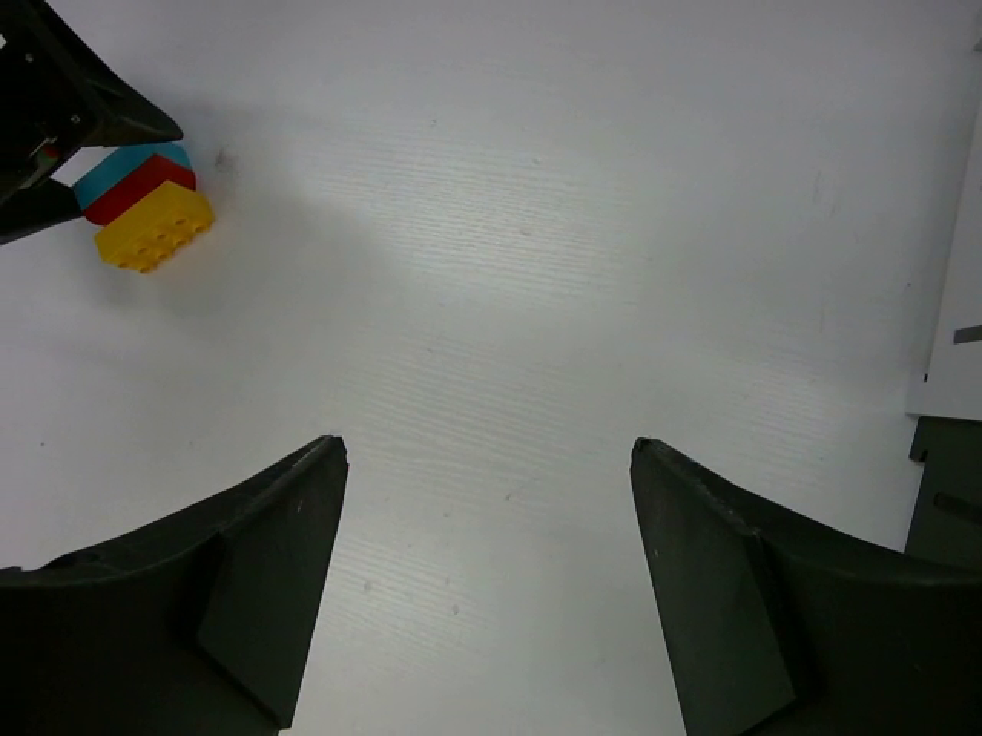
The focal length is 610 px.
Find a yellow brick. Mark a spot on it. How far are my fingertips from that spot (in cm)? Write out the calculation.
Where the fingertips would meet: pixel (485, 450), depth ~ 14.9 cm
Yellow brick: pixel (164, 221), depth ~ 35.3 cm
Forward = object depth - fingertip depth = 35.3 - 14.9 = 20.4 cm
Right of the fingertips ~ -18.9 cm
Down from the fingertips ~ -10.6 cm
Total distance = sqrt(forward**2 + right**2 + down**2) = sqrt(20.4**2 + (-18.9)**2 + (-10.6)**2) = 29.8 cm
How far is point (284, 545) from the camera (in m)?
0.109
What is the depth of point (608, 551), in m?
0.303
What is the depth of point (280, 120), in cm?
36.7
